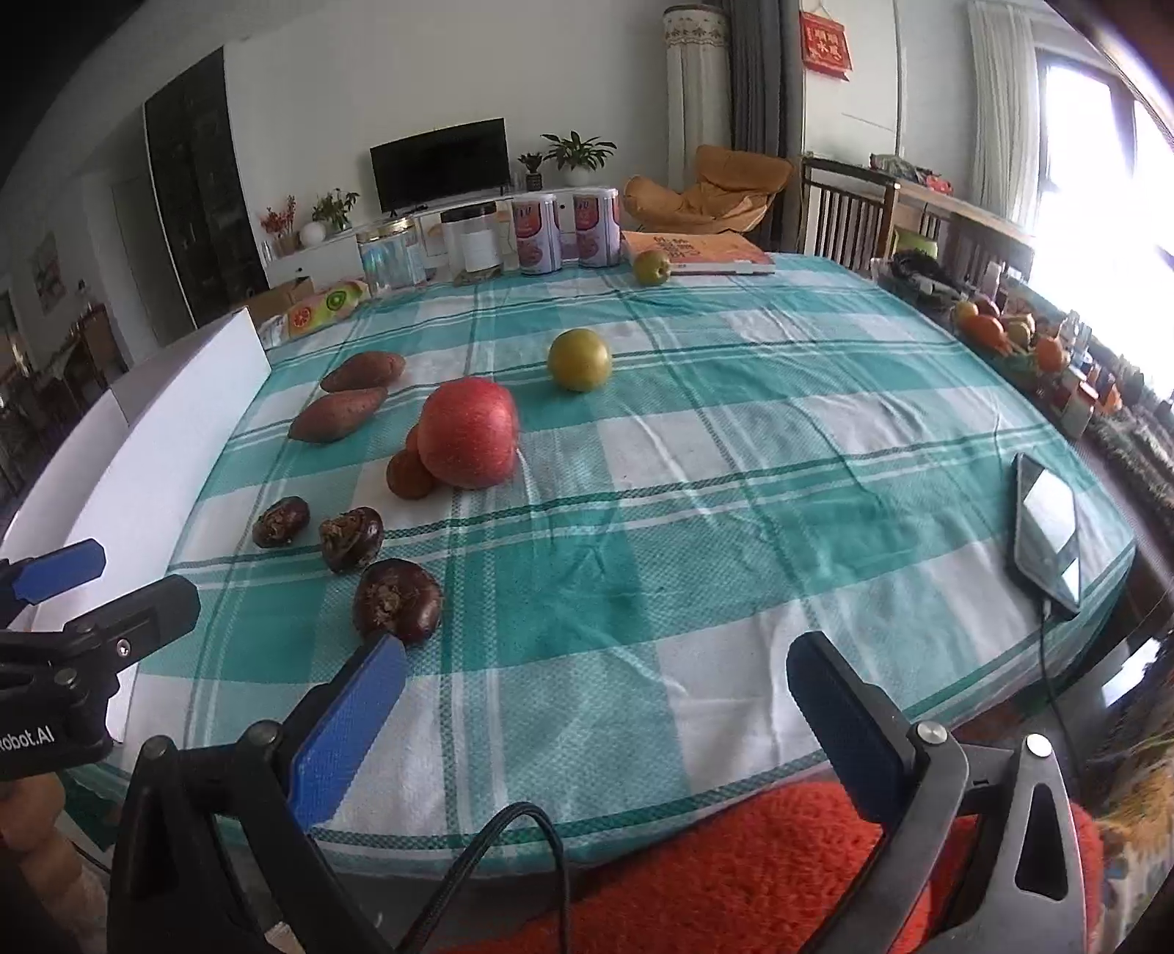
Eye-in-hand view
Would `dist(the green fruit at <577, 362>) > dist(the orange book at <723, 253>)` evaluate to true, with dist measured from the camera?
no
If a photographer sorted just the green fruit at <577, 362> and the dark purple fruit at <397, 597> into near and far layers, would the green fruit at <577, 362> go in the foreground or the background?
the background
Someone behind the camera is looking at the dark purple fruit at <397, 597>. Which way should they turn their head to see the green fruit at <577, 362>, left or right?
right
Scanning the picture left to right like English text, which would you reach first, the orange book at <723, 253> or the dark purple fruit at <397, 597>?
the dark purple fruit
Reading across the image the way English is read, which one comes earlier, the orange book at <723, 253> or the red apple at <467, 439>?
the red apple
Which of the orange book at <723, 253> or the dark purple fruit at <397, 597> survives longer if the picture is cropped upward from its bottom?
the orange book
